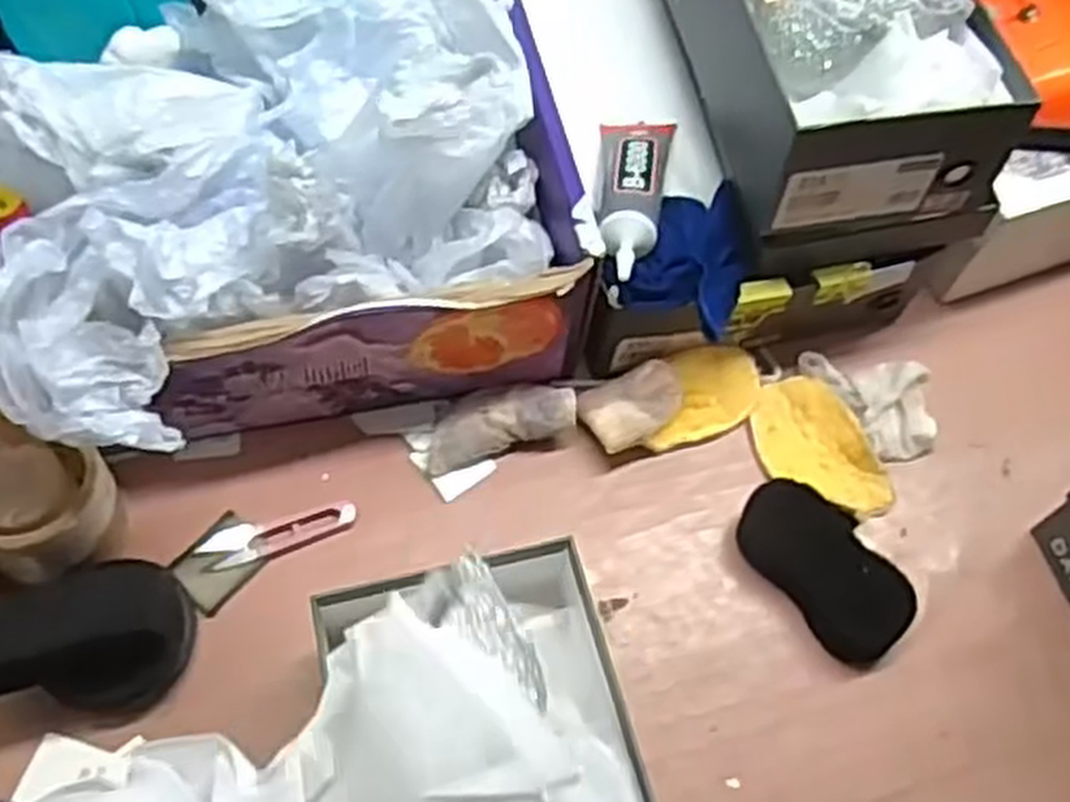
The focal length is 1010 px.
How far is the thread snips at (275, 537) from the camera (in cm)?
68.2
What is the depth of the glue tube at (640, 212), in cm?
69.5
